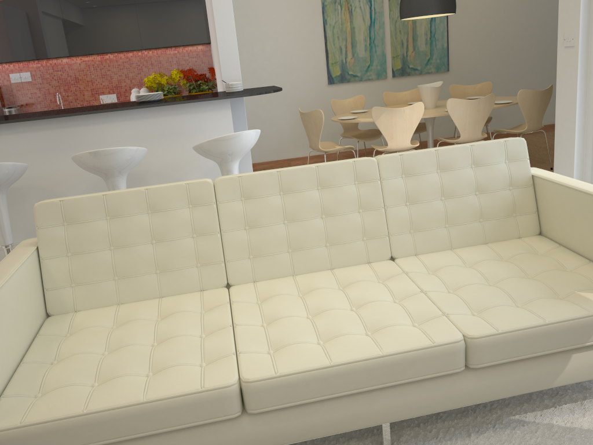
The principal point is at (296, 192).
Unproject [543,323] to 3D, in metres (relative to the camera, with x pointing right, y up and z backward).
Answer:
(0.87, -0.46, -1.80)

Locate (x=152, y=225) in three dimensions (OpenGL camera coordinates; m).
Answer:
(-0.65, -0.15, -2.30)

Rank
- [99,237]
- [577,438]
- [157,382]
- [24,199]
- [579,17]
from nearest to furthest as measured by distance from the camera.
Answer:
[157,382], [577,438], [99,237], [24,199], [579,17]

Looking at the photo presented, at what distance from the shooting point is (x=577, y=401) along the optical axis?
2.02 meters

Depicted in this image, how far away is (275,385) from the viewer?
1.66 metres

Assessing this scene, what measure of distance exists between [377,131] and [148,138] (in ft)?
10.7

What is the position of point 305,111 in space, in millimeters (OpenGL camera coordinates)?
(121, 1087, -6910)

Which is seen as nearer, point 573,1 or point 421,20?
point 573,1

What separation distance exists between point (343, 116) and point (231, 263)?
3.75 metres

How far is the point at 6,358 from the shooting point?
1786 millimetres

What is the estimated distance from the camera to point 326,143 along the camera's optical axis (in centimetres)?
571

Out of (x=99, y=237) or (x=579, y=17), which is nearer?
(x=99, y=237)

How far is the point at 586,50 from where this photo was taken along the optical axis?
403 centimetres

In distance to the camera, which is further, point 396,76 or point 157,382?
point 396,76

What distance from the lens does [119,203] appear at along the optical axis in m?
2.28

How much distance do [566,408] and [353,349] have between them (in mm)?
935

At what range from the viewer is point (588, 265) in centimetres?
220

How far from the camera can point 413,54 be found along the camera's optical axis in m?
6.97

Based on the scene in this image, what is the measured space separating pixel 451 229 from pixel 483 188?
26 centimetres

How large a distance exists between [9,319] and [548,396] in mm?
2100

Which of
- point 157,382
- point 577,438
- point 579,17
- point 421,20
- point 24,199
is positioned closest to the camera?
point 157,382

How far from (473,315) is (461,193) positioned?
75 cm

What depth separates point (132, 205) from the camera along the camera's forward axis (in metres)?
2.28
